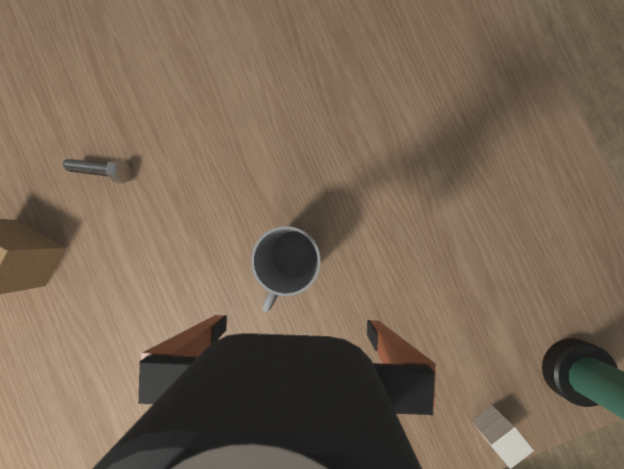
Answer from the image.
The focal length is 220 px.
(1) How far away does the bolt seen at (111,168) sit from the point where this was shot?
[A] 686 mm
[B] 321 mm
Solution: B
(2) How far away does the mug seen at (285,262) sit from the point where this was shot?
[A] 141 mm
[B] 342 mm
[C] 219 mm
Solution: B
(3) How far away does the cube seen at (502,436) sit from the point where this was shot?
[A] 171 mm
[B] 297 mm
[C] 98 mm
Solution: B
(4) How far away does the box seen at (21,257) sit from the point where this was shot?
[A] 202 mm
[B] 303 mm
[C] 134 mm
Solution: B
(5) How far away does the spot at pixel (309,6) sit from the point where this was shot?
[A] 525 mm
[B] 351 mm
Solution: B
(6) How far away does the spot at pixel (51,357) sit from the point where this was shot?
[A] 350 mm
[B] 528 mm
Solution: A
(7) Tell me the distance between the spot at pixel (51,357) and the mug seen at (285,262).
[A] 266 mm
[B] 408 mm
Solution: B
